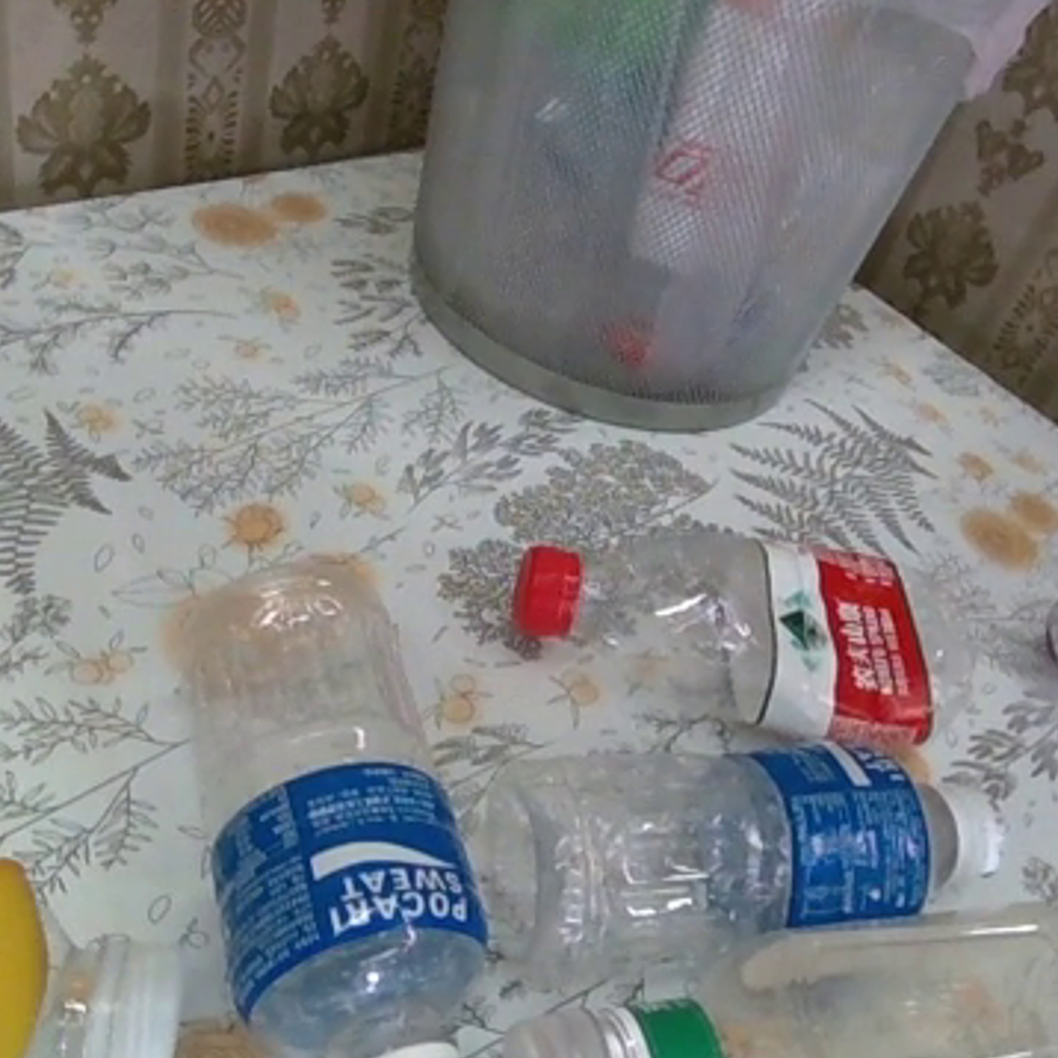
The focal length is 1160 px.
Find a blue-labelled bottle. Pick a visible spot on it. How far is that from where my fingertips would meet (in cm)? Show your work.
Where the fingertips would meet: pixel (611, 904), depth ≈ 9.4 cm
Blue-labelled bottle: pixel (353, 917), depth ≈ 26.4 cm
Ahead = object depth - fingertip depth = 26.4 - 9.4 = 17.0 cm
Right of the fingertips ≈ -5.6 cm
Down from the fingertips ≈ 6.5 cm
Straight-line distance = √(ahead² + right² + down²) = √(17.0² + (-5.6)² + 6.5²) = 19.0 cm
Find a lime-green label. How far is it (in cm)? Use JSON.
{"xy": [681, 1035], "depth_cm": 28.2}
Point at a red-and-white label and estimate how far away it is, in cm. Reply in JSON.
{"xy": [852, 660], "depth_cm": 41.6}
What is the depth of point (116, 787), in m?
0.34
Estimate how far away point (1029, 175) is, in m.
0.70
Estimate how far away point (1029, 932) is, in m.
0.32
